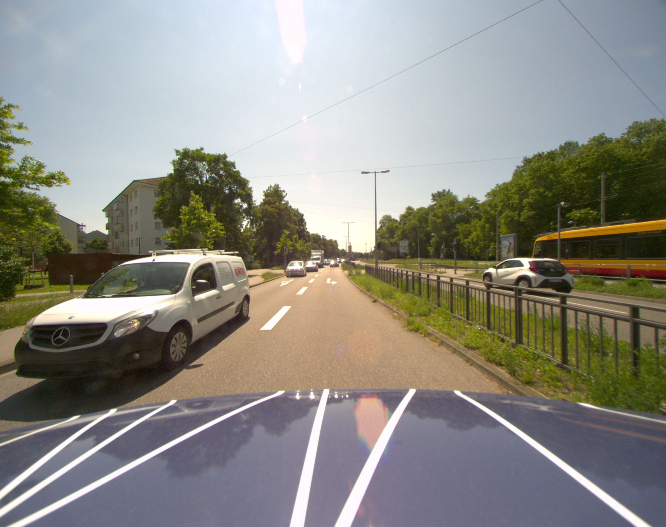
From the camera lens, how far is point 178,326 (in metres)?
3.77

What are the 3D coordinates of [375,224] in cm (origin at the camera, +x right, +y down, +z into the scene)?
(346, -322, 2110)

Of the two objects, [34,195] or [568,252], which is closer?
[34,195]

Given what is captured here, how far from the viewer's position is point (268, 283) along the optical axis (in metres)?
18.5

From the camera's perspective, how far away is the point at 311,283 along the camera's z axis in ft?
56.8

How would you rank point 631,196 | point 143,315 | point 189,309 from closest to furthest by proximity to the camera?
point 143,315 < point 189,309 < point 631,196

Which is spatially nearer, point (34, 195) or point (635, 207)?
point (34, 195)

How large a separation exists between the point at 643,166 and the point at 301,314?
62.1 m

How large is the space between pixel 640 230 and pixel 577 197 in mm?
44678

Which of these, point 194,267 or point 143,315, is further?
point 194,267

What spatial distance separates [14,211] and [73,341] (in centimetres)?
624

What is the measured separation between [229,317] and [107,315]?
2.53 metres

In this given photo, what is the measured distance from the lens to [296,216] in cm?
6479

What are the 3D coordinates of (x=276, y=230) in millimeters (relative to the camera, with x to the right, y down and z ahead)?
(-10976, -6350, 48527)

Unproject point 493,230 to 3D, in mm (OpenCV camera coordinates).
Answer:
(39307, -8195, 63862)

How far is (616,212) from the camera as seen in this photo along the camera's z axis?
44.7 m

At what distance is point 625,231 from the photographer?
1551 cm

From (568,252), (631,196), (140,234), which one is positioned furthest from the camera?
(631,196)

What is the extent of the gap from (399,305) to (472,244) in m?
72.1

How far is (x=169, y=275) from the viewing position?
15.0 ft

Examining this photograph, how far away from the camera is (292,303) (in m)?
9.99

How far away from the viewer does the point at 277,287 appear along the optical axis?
1577 cm

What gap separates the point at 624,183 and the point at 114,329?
216 feet
